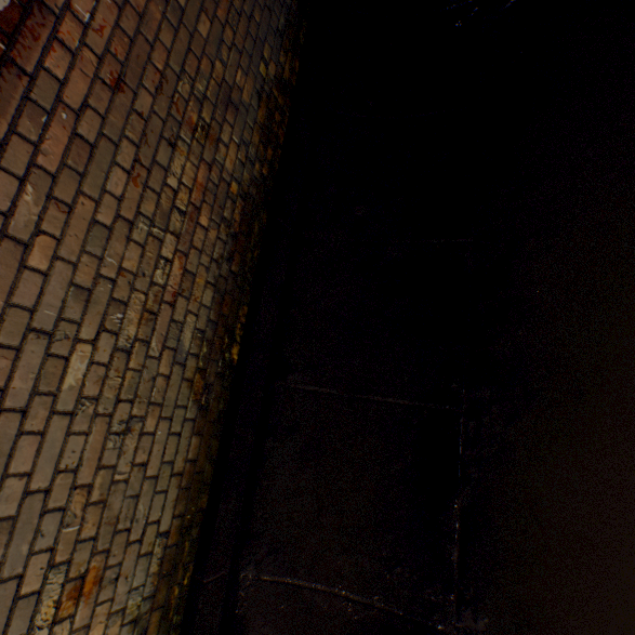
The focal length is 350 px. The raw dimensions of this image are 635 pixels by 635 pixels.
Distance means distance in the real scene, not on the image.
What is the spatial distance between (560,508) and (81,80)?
130 inches

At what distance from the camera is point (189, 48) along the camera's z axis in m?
2.05

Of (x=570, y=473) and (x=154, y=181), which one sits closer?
(x=154, y=181)

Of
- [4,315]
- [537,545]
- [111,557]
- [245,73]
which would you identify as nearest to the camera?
[4,315]

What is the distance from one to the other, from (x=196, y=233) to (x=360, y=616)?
2600 mm

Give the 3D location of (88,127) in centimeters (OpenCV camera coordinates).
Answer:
(-103, -85, 154)

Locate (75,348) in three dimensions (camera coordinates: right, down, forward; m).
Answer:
(-1.07, 0.14, 1.52)

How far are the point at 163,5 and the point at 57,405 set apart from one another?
2120 millimetres

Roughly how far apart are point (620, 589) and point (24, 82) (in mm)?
3633

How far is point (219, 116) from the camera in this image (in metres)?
2.28

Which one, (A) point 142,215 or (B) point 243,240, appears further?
(B) point 243,240

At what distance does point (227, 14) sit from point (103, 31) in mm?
1096

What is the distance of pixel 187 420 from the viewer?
2.10m

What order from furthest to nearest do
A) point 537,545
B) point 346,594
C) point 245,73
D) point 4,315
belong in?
1. point 245,73
2. point 346,594
3. point 537,545
4. point 4,315

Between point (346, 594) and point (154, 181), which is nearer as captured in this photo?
point (154, 181)

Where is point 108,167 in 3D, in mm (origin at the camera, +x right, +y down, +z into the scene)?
(-989, -709, 1629)

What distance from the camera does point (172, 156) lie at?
1.95 m

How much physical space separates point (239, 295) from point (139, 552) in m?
1.60

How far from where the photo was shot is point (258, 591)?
2.25 metres

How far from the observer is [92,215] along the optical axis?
1568mm

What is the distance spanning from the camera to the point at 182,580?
2.09 meters

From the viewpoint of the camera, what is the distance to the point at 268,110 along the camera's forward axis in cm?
277

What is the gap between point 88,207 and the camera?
5.09 feet
